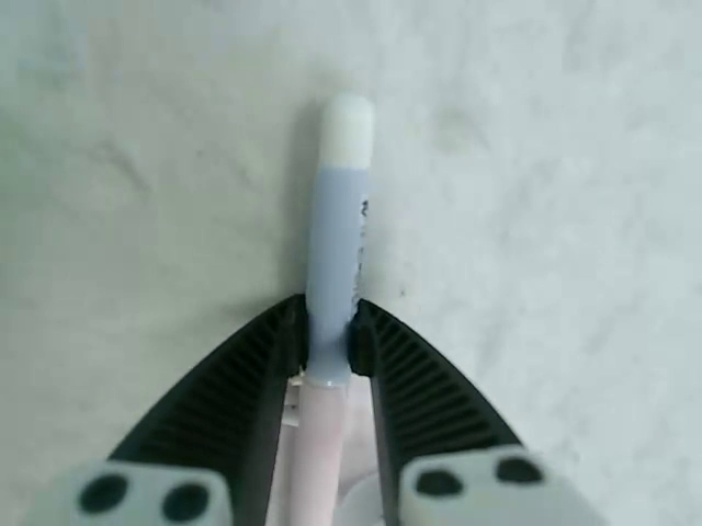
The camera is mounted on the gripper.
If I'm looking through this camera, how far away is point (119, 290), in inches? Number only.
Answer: 5.0
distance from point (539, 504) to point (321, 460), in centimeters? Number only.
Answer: 8.1
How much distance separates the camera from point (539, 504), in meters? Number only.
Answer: 0.070
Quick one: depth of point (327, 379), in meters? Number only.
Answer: 0.132
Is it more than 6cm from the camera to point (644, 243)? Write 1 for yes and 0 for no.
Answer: 1
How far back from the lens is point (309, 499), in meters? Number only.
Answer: 0.142
